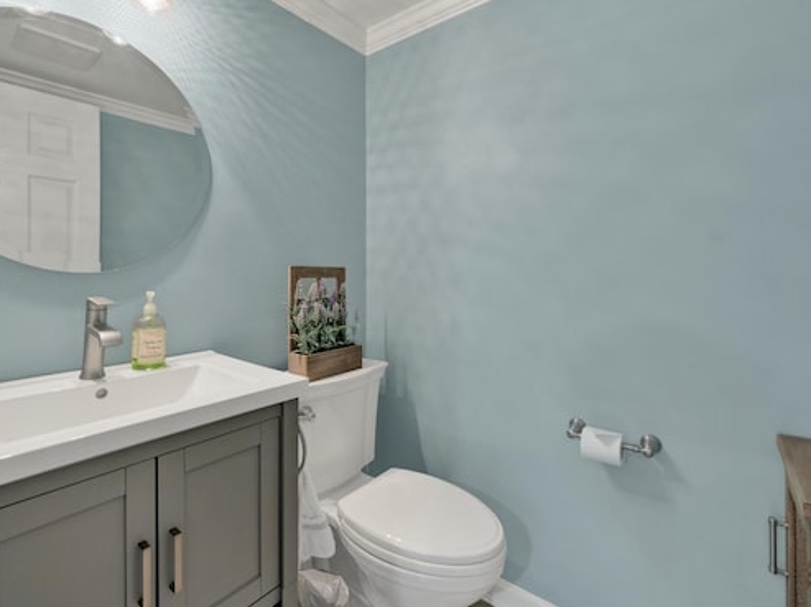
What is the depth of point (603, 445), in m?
1.336
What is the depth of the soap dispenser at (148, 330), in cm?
121.9
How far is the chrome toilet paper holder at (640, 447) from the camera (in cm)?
130.3
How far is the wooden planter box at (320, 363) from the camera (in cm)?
154.5
